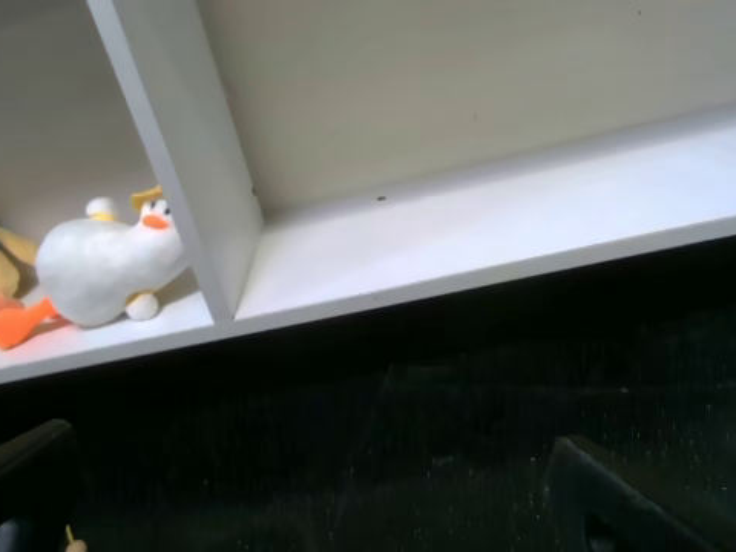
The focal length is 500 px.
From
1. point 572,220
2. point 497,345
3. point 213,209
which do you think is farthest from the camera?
point 497,345

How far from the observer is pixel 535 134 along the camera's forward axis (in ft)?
1.558

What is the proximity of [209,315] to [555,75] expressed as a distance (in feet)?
1.173

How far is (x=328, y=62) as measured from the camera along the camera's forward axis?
42.0 cm

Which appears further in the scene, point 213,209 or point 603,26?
point 603,26

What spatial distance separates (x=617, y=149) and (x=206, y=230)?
34.6cm

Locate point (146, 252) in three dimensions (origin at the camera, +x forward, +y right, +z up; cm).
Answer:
(32.4, -14.9, 1.6)

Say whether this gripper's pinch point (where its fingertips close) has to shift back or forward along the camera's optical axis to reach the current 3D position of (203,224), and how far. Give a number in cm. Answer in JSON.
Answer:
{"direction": "forward", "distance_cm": 20.0}

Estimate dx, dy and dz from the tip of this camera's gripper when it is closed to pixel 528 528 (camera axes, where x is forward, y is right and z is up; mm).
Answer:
(161, 90, -96)

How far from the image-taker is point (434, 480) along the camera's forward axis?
0.292 meters

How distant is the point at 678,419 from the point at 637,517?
26.4 centimetres

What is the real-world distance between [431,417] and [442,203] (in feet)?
0.572

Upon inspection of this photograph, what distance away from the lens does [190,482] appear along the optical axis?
322mm

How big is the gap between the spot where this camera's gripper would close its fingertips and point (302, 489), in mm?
229

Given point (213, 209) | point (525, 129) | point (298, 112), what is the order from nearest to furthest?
point (213, 209) → point (298, 112) → point (525, 129)

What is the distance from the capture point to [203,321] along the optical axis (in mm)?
320

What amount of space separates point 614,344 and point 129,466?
0.351 m

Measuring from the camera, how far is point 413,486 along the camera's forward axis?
0.957 feet

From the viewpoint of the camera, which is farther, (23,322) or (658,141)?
(658,141)

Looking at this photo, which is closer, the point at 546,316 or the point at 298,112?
the point at 546,316

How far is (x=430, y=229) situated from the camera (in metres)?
0.379

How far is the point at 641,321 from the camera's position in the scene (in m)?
0.373

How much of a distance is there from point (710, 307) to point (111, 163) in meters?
0.472

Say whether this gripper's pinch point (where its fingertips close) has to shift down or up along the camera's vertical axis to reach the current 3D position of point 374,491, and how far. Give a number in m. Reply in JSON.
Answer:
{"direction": "down", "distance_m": 0.094}

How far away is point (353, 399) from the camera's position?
36.0 cm

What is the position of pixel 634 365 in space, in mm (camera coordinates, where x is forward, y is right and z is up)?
(338, 169, -58)

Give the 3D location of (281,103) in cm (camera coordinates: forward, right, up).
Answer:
(43.0, -7.6, 14.9)
